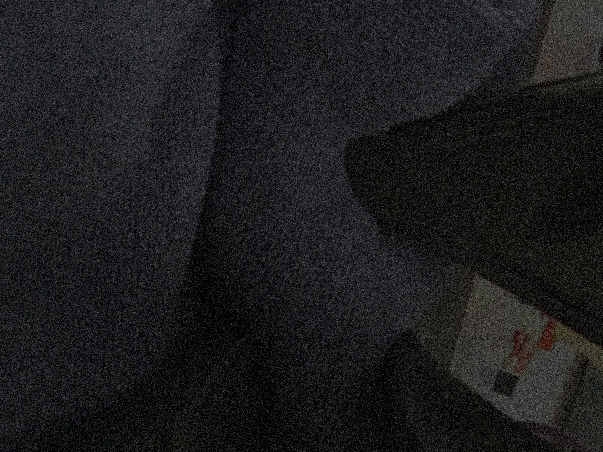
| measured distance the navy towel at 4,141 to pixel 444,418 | 2.6 inches |
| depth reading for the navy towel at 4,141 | 3.4 inches |
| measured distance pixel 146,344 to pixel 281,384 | 1.1 inches |
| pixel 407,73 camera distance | 4.3 inches |
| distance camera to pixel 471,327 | 19.5 inches |
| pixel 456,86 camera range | 4.4 inches |
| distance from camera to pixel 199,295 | 5.2 inches |
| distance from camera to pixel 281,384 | 5.0 inches |
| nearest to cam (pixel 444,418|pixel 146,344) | pixel 444,418 |
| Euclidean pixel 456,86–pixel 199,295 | 2.5 inches |
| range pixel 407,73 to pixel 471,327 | 16.3 inches |
